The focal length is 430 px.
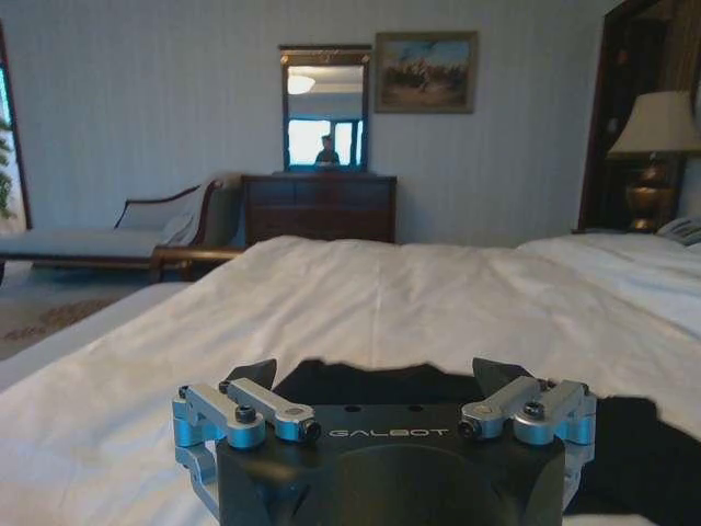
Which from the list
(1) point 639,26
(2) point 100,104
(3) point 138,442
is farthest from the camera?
(2) point 100,104

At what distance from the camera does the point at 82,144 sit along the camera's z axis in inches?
148.08

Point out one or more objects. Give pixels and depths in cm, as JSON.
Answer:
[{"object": "shirt", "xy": [438, 382], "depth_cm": 59.6}]

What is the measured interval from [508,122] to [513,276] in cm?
272.6

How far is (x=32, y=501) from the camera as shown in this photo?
0.380 metres

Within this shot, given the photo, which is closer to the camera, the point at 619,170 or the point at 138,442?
the point at 138,442

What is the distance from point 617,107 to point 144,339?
147.20 inches

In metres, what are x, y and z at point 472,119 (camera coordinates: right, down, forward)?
(0.987, -1.218, 3.538)

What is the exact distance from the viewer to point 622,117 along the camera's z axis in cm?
325.9

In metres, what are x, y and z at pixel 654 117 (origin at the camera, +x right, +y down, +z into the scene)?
(1.547, -0.771, 2.195)

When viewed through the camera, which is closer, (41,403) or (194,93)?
(41,403)

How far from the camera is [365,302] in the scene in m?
0.952

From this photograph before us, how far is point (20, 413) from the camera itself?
467 millimetres

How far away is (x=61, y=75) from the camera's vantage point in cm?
364.1

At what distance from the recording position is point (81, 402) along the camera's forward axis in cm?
50.8

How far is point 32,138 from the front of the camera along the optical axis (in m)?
3.786

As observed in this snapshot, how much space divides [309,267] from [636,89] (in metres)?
3.215

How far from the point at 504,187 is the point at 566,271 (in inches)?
100.43
